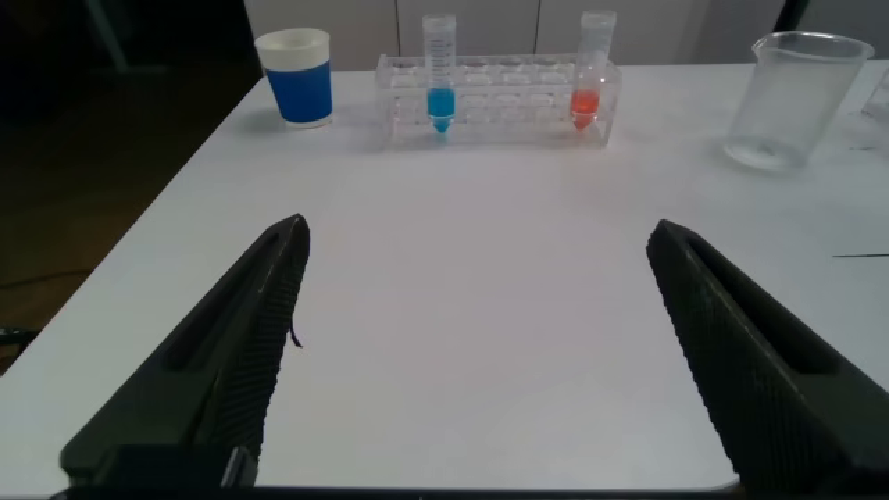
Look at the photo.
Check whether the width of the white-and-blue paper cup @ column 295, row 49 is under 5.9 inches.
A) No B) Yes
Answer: B) Yes
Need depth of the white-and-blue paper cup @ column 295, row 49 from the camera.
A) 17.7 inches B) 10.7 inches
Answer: A) 17.7 inches
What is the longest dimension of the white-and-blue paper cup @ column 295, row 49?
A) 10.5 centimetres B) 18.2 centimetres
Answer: A) 10.5 centimetres
